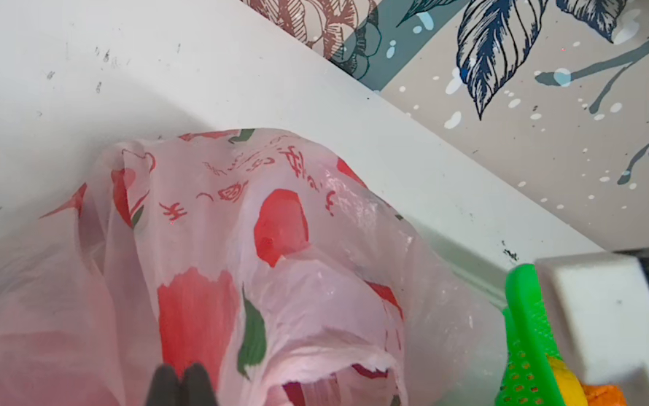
From the camera, how far is the surface at (296, 101) in cm? Use a full sentence.

Relative to the camera, the surface at (296, 101) sits at a depth of 55.4 cm.

How far off is the surface at (494, 75) from whoever took this picture in cm? Use a full sentence.

The z-distance from the camera to the surface at (494, 75) is 72.0 cm.

The surface at (642, 325) to the surface at (494, 75), how far in cm? Use a full sentence.

Taking depth into account, the surface at (642, 325) and the surface at (494, 75) are 60.1 cm apart.

What's the distance to the surface at (266, 68) from the camera position in cm? Use a full sentence.

From the lens, the surface at (266, 68) is about 54.4 cm away.

depth from camera for the surface at (621, 82)
Report lengths in cm. Use a full sentence.

The estimated depth of the surface at (621, 82) from the camera is 74.4 cm.

As seen in the photo, which lies farther from the camera: the surface at (642, 325) or the surface at (472, 2)? Use a full sentence.

Comparing the surface at (472, 2) and the surface at (642, 325), the more distant object is the surface at (472, 2).

Find the real distance, not the image one, between the surface at (296, 101) and the surface at (621, 82). Report lengths in cm. Use a full sentence.

The segment joining the surface at (296, 101) and the surface at (621, 82) has a length of 43.7 cm.

